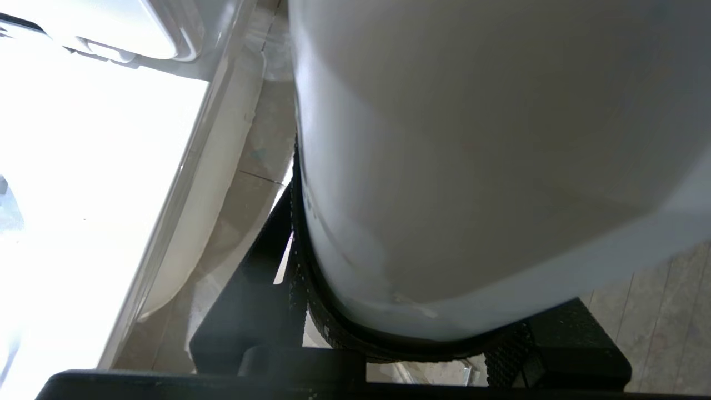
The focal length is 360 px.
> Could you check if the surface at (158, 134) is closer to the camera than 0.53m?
Yes.
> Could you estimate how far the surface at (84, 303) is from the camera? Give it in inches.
The surface at (84, 303) sits about 11.7in away.
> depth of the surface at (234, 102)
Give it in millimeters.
660mm.
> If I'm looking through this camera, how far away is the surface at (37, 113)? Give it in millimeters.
Maybe 247mm.
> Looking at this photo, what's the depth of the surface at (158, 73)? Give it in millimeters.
Its depth is about 265mm.
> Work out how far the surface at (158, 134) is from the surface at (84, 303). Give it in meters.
Somewhere around 0.158m.
